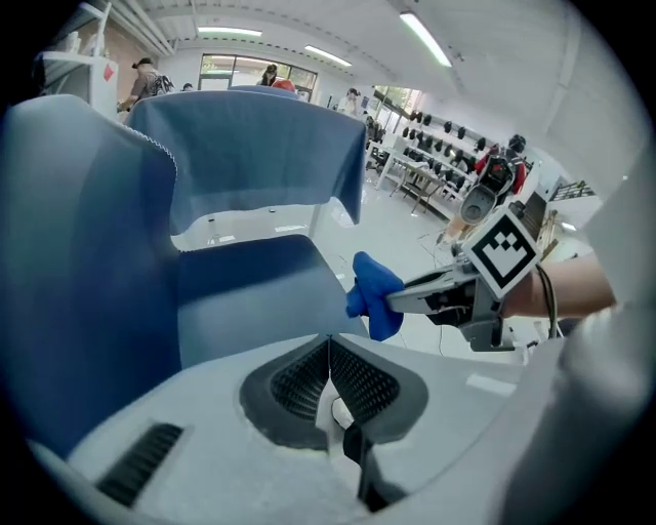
- the point at column 295, row 177 camera distance: 431 mm.
- depth at the point at column 407, row 243: 1542 mm.
- nearer to lens (the point at column 318, row 344 / the point at column 315, row 130): The point at column 318, row 344.
- the point at column 226, row 281 range from camera: 308 mm.
- camera range to the point at column 297, row 122: 303 mm.
- d(the point at column 295, row 177, the point at column 407, row 243): 1464 mm.
- depth of the point at column 379, row 216: 1804 mm.
- 3D dist the point at column 226, row 281 to the point at column 379, row 216: 1819 mm.
